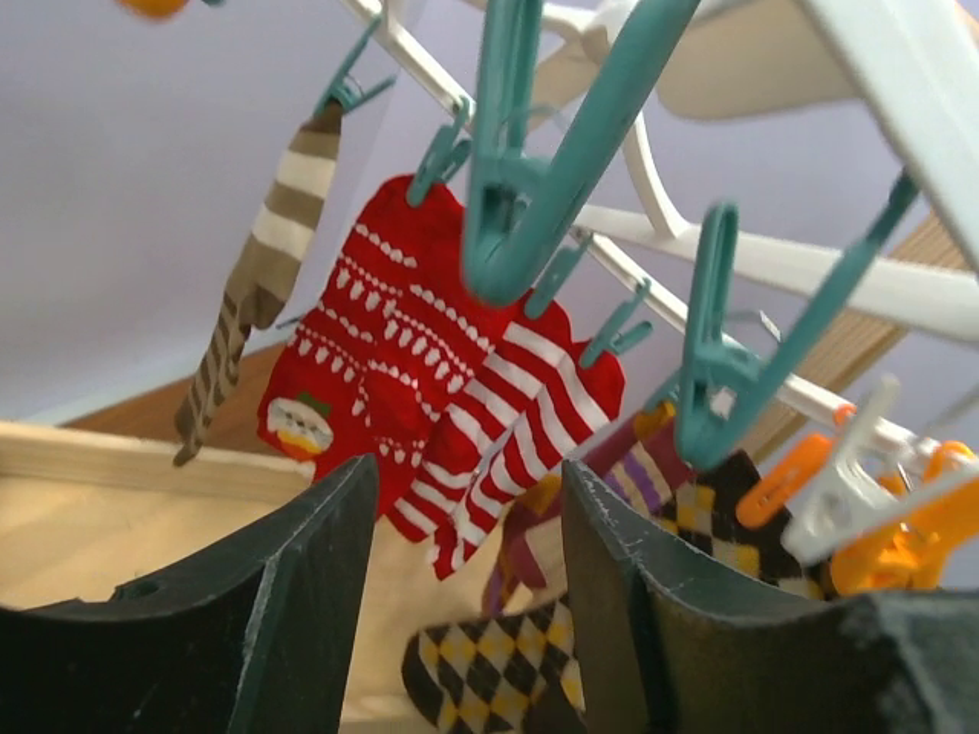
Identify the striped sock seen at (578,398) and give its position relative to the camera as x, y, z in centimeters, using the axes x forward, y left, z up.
(43.9, -5.8, -1.9)

